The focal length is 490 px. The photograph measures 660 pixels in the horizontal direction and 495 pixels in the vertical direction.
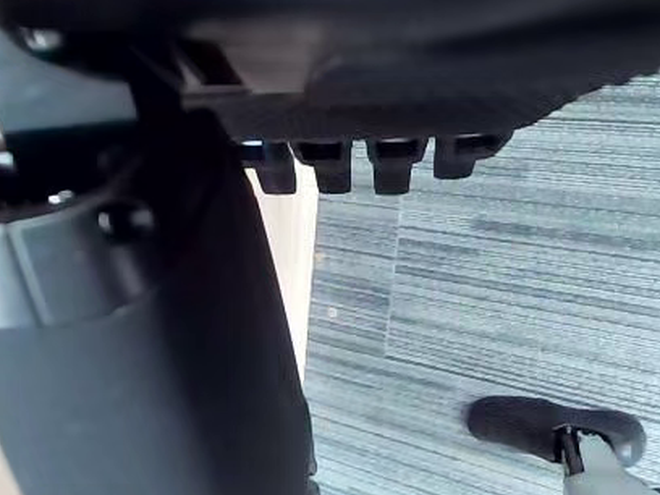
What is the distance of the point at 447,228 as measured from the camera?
594mm

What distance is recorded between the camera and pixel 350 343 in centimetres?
67.2

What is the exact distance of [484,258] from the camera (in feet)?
1.907

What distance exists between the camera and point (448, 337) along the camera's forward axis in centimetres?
61.3

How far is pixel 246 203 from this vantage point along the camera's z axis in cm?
6.7

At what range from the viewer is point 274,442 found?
0.233 ft

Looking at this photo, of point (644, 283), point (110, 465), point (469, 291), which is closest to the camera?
point (110, 465)

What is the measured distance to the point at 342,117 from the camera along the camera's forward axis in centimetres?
7.0

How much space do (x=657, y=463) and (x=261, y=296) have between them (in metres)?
0.643

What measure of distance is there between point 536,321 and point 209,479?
570mm

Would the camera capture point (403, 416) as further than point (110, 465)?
Yes

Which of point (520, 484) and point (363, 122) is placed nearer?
point (363, 122)

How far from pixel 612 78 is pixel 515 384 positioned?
592mm

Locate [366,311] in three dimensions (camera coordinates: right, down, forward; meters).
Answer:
(0.050, 0.086, 0.655)

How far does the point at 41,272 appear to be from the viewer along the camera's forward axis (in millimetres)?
48

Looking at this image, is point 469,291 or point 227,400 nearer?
point 227,400

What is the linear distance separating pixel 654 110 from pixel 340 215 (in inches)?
14.34

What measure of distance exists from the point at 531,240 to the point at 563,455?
0.823ft

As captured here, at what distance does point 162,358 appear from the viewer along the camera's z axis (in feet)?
0.180

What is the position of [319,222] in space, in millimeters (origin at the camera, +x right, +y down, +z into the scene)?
(-14, -34, 664)

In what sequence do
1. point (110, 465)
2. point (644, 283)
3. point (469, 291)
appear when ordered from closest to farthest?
point (110, 465), point (644, 283), point (469, 291)

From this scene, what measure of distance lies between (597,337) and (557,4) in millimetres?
584

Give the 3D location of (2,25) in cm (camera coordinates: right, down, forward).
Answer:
(-3.1, -2.1, 4.7)
